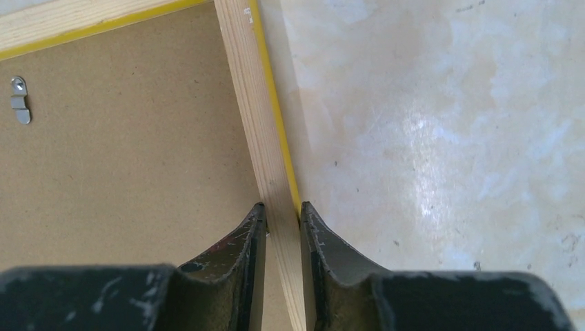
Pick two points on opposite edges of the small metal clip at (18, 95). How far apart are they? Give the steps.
True size ≈ 2.4 cm
Edges: (16, 76), (22, 124)
Size in the image = √((22 − 16)² + (124 − 76)²) = 48 px
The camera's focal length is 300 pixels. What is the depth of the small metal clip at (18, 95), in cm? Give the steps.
Distance = focal length × true size / size in the image = 300 × 2.4 / 48 = 15.0 cm
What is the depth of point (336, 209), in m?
0.158
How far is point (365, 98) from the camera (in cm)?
14.5
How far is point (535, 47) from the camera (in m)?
0.133
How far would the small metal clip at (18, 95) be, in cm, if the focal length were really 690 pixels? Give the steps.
Distance = focal length × true size / size in the image = 690 × 2.4 / 48 = 34.5 cm
